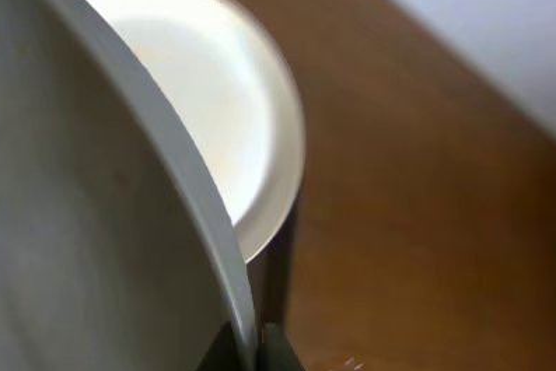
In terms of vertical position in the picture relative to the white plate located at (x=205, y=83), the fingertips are further down.
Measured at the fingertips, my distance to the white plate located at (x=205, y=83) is 25cm.
